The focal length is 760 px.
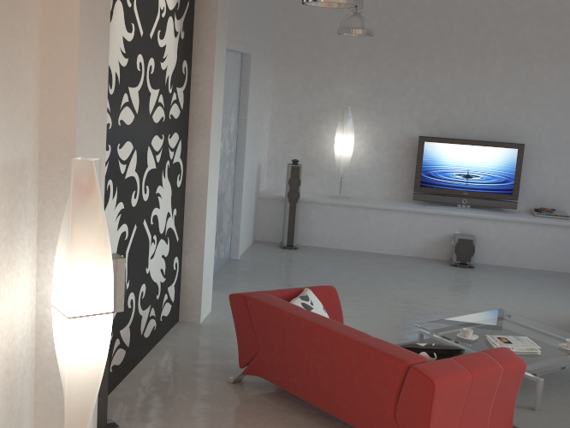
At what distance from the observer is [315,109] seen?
10.6m

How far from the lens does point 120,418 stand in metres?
4.84

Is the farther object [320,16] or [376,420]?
[320,16]

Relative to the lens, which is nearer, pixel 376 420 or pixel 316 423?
pixel 376 420

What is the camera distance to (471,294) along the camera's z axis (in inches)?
334

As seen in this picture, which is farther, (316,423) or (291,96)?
(291,96)

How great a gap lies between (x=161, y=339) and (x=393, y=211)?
15.2 feet

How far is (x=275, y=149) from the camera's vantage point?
1079cm

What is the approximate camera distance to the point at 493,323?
21.3 ft

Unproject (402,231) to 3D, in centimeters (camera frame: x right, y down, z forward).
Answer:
(155, 23, 1011)

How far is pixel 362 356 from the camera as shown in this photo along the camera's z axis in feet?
14.5

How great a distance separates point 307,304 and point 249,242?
4764 mm

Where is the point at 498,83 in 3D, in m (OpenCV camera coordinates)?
(2.83, -1.74, 10.20)

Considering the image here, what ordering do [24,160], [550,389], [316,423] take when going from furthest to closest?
1. [550,389]
2. [316,423]
3. [24,160]

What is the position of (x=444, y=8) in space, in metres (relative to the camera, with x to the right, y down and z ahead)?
(2.12, -2.72, 10.14)

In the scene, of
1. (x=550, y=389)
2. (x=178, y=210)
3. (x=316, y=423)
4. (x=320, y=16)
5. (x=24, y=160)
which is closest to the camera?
(x=24, y=160)

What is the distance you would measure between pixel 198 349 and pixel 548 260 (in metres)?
5.55

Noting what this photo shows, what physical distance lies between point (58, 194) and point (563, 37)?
811 centimetres

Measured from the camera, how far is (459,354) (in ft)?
14.8

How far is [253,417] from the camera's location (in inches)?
197

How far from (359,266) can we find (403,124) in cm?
229

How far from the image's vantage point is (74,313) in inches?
137

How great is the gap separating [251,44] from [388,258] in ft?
10.8
